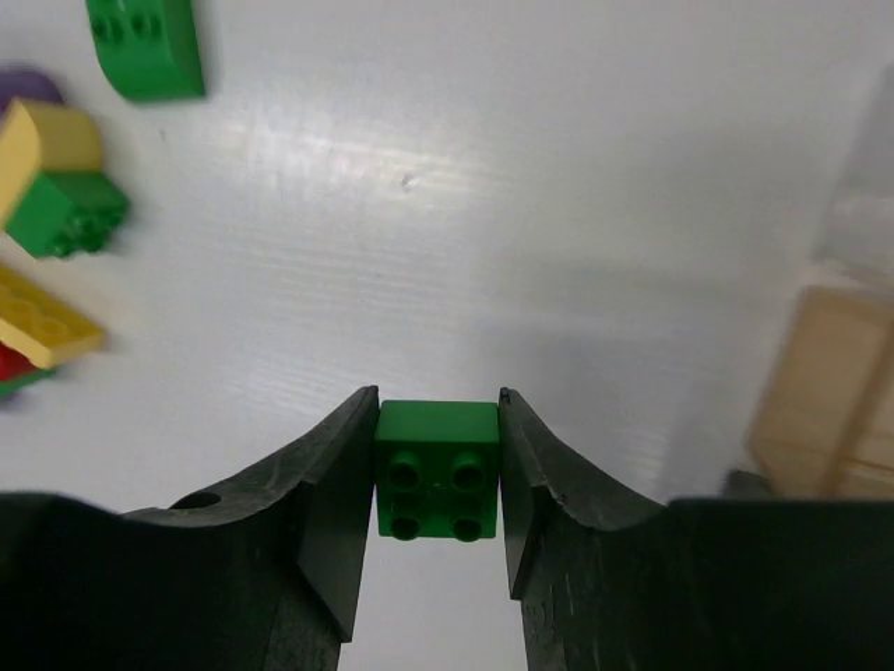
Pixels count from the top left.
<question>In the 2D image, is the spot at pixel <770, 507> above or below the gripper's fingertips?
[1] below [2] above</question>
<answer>1</answer>
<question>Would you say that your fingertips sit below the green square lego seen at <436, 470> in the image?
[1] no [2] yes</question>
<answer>1</answer>
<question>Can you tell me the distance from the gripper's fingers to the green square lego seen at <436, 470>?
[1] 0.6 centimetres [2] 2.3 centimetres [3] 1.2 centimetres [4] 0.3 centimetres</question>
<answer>2</answer>
